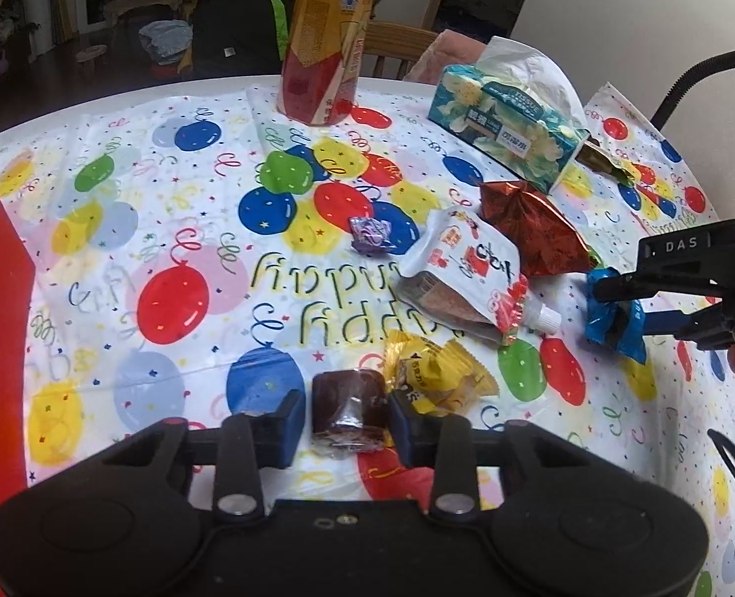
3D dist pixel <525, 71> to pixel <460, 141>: 11.4 cm
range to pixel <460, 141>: 36.7 cm
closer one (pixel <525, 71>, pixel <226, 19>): Pixel <525, 71>
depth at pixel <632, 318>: 21.7 cm
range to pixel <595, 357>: 23.3 cm
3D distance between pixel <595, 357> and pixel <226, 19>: 173.9 cm
